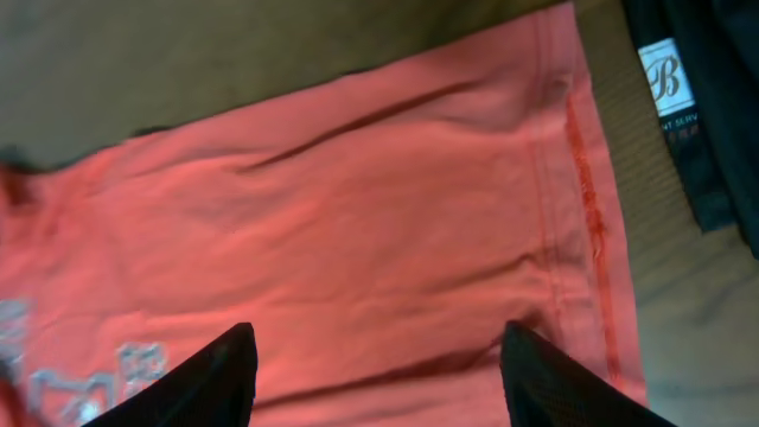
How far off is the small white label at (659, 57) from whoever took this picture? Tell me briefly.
The small white label at (659, 57) is at a depth of 7.7 inches.
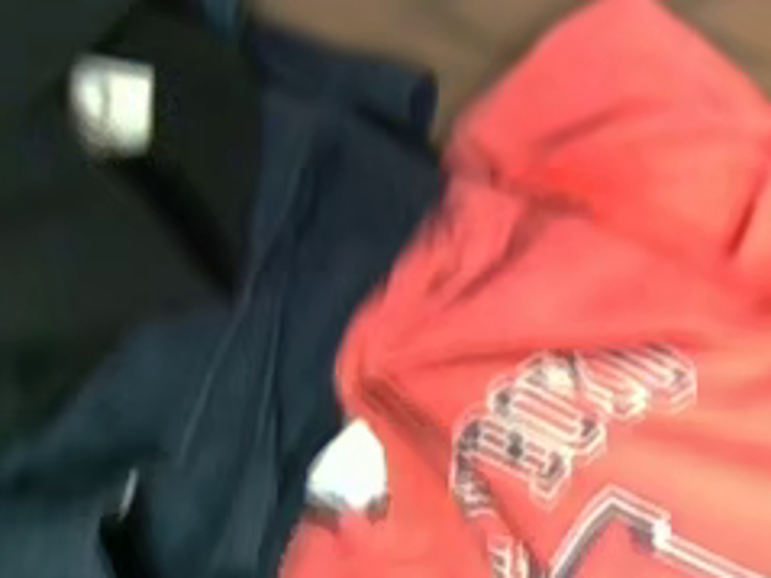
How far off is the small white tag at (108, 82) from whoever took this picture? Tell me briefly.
The small white tag at (108, 82) is at a depth of 13.6 inches.
